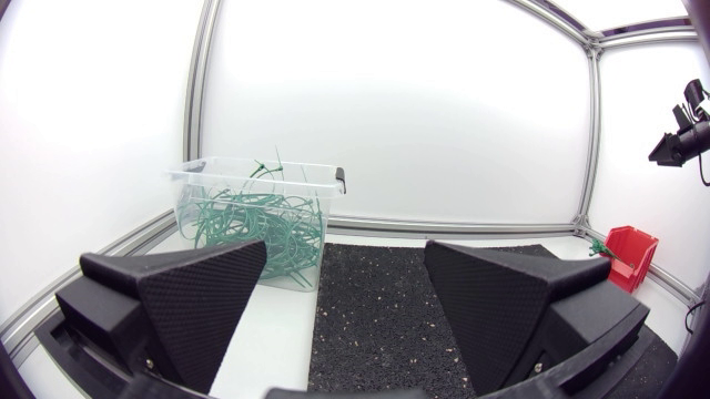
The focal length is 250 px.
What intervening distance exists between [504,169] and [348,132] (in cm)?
46.9

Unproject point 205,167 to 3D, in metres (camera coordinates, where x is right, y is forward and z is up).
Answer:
(-0.279, 0.452, 0.026)

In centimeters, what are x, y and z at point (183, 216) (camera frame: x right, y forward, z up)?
(-25.2, 33.4, -5.6)

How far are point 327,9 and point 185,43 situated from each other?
0.373 m

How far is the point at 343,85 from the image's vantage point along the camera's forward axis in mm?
584

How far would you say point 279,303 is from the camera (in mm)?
324

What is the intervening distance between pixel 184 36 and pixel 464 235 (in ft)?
2.947

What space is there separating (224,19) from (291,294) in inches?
27.27

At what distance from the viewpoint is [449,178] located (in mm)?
637

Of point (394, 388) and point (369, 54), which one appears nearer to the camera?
point (394, 388)

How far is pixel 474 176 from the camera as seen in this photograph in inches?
25.07

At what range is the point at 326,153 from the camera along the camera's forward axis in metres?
0.617

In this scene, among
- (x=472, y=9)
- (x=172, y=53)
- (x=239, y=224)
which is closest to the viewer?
(x=239, y=224)

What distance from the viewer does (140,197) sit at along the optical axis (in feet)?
1.301

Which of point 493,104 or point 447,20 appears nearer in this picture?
point 447,20

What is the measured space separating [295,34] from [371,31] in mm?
191

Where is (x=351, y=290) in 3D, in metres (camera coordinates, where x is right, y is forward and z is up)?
(0.010, 0.357, -0.168)

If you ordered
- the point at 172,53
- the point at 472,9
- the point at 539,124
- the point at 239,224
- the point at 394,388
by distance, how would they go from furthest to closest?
the point at 539,124 → the point at 472,9 → the point at 172,53 → the point at 239,224 → the point at 394,388

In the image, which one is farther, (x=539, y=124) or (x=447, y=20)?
(x=539, y=124)

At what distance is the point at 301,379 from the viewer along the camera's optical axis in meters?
0.196

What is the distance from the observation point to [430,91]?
0.590 metres

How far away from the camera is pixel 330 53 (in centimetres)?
56.6

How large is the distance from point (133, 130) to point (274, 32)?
1.356ft
